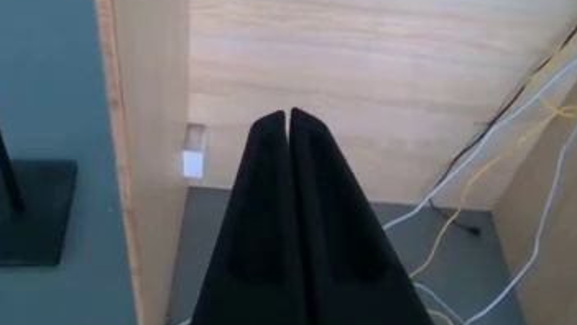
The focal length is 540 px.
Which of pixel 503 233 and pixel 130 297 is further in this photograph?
pixel 503 233

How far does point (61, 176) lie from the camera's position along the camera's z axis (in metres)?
1.214

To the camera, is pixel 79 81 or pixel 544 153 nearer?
pixel 544 153

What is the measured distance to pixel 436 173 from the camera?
1.249 metres

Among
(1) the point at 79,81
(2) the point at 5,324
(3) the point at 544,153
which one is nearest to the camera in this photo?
(2) the point at 5,324

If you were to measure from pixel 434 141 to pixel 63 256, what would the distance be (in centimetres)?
80.9

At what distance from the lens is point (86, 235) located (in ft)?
3.816

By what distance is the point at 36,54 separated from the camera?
58.03 inches

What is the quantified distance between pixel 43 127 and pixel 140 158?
83.4cm

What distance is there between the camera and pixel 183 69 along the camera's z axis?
0.944 meters

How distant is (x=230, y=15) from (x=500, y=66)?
19.66 inches

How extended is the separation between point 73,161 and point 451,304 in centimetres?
88.9

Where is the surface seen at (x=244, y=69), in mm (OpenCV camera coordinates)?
(-86, -170, 1028)

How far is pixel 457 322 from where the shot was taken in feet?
3.813

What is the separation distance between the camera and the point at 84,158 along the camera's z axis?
1.285m

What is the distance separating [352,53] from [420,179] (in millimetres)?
391

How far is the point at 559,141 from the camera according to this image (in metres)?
1.098

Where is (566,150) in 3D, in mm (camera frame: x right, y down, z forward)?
(513, -22, 1077)

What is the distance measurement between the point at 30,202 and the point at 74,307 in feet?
0.849

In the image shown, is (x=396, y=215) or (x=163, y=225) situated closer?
(x=163, y=225)

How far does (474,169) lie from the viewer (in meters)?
1.240

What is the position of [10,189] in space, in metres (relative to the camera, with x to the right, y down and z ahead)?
(-0.573, 0.058, 1.099)

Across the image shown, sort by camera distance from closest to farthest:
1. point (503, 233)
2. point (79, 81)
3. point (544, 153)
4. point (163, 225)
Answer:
point (163, 225)
point (544, 153)
point (503, 233)
point (79, 81)
